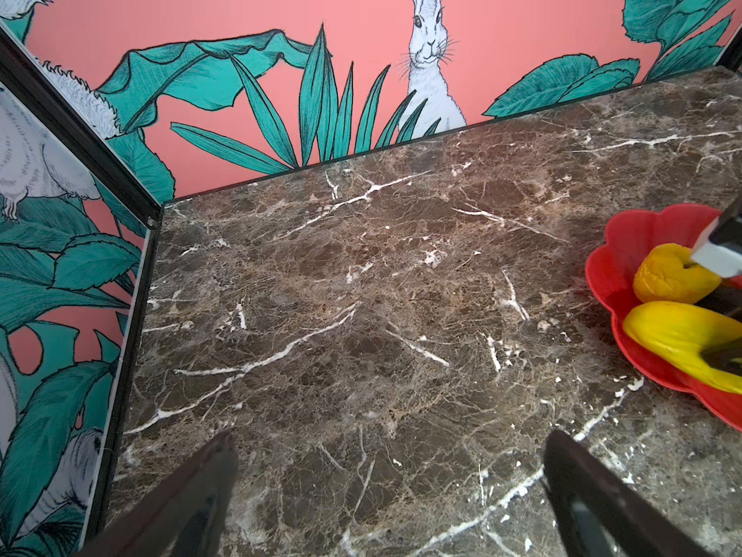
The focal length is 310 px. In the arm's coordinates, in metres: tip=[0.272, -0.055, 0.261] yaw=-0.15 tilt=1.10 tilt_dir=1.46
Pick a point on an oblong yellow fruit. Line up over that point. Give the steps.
Oblong yellow fruit: pixel (671, 327)
Going straight down, the gripper lands at: (411, 494)
Offset right in the picture ≈ 0.249 m
Offset up in the picture ≈ 0.113 m
Picture right, in the arm's axes = (cos(yaw), sin(yaw)) = (cos(-0.15), sin(-0.15)) = (0.989, -0.149)
Picture up, in the arm's axes = (-sin(yaw), cos(yaw)) = (0.149, 0.989)
Move = offset right × picture right + offset up × picture up = 0.249 × (0.989, -0.149) + 0.113 × (0.149, 0.989) = (0.263, 0.075) m
New position = tip + move = (0.272, -0.055) + (0.263, 0.075) = (0.535, 0.020) m
Length of the move = √(0.263² + 0.075²) = 0.273 m
Lined up already (within 0.02 m)? 0.273 ≥ 0.02, so no
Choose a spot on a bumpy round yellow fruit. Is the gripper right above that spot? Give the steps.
Bumpy round yellow fruit: pixel (671, 279)
Going straight down, the gripper lands at: (411, 494)
Offset right in the picture ≈ 0.280 m
Offset up in the picture ≈ 0.166 m
Picture right, in the arm's axes = (cos(yaw), sin(yaw)) = (cos(-0.15), sin(-0.15)) = (0.989, -0.149)
Picture up, in the arm's axes = (-sin(yaw), cos(yaw)) = (0.149, 0.989)
Move = offset right × picture right + offset up × picture up = 0.280 × (0.989, -0.149) + 0.166 × (0.149, 0.989) = (0.302, 0.122) m
New position = tip + move = (0.272, -0.055) + (0.302, 0.122) = (0.574, 0.067) m
Length of the move = √(0.302² + 0.122²) = 0.326 m
Lined up (within 0.02 m)? 0.326 ≥ 0.02, so no
